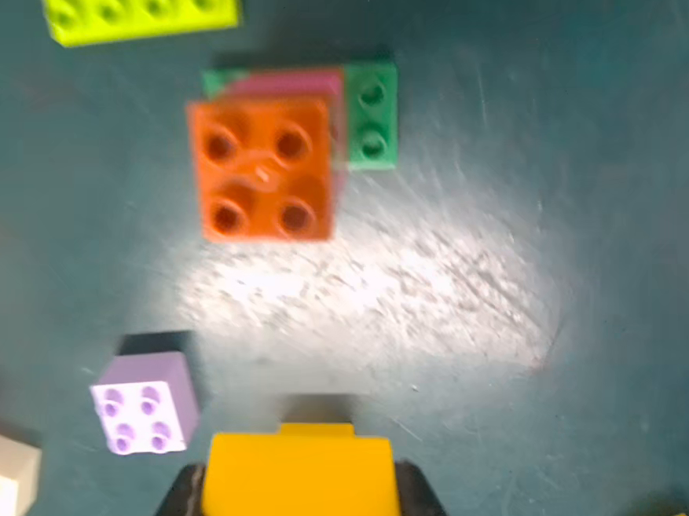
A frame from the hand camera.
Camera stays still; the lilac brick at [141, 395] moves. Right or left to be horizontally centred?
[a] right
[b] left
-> [a] right
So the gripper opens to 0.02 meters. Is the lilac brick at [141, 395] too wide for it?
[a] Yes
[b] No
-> [a] Yes
